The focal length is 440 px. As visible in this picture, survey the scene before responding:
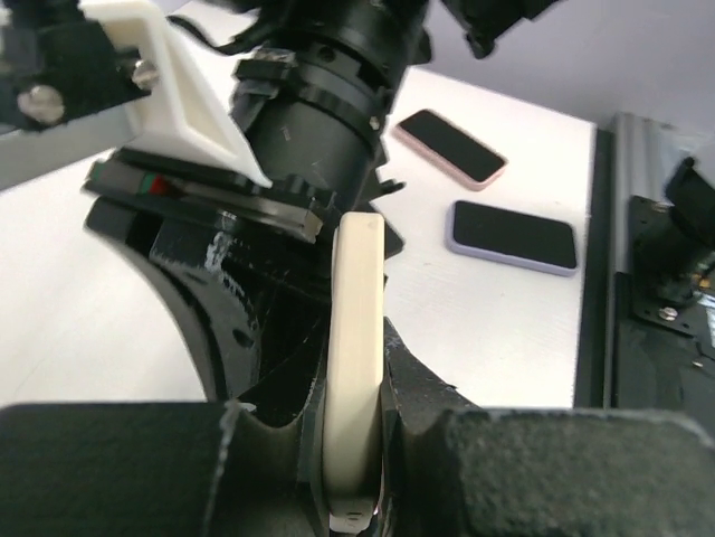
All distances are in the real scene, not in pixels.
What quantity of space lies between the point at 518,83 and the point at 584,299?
422 millimetres

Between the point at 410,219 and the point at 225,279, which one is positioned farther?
the point at 410,219

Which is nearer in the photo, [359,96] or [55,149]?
[55,149]

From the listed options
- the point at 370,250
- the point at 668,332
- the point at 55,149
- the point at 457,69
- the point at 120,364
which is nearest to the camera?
the point at 55,149

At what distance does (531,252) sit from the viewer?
1.602 ft

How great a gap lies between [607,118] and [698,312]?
38.7 cm

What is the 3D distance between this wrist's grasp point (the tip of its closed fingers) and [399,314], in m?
0.29

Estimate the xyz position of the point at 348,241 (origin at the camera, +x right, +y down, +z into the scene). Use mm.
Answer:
(-3, -9, 114)

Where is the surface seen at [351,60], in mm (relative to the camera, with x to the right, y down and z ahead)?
(-3, -74, 150)

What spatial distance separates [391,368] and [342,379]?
0.01 m

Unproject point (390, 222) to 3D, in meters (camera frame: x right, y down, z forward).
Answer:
(0.035, -0.061, 0.502)

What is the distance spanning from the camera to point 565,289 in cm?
47.8

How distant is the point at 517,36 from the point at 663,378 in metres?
0.53

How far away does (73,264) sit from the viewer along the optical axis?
0.42m

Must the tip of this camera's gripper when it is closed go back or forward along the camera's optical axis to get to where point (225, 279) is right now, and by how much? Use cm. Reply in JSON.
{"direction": "back", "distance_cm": 2.3}

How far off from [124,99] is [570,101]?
0.78 meters

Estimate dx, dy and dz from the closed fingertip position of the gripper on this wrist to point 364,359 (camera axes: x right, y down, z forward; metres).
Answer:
(0.003, 0.001, -0.053)

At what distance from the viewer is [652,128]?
68.3 cm

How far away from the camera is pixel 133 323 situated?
1.286 ft

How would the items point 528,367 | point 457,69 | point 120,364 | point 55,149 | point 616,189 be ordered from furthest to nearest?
point 457,69 > point 616,189 > point 528,367 > point 120,364 > point 55,149

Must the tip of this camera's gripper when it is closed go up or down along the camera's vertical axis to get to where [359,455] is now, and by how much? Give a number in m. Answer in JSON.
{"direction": "down", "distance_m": 0.019}

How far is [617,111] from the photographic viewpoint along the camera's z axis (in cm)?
70.2

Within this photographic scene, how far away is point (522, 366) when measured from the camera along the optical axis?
0.42 meters

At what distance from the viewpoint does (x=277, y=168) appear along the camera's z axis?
0.463 feet

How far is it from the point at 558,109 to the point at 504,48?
0.448 ft

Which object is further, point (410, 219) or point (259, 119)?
point (410, 219)

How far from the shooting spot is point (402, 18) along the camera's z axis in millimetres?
157
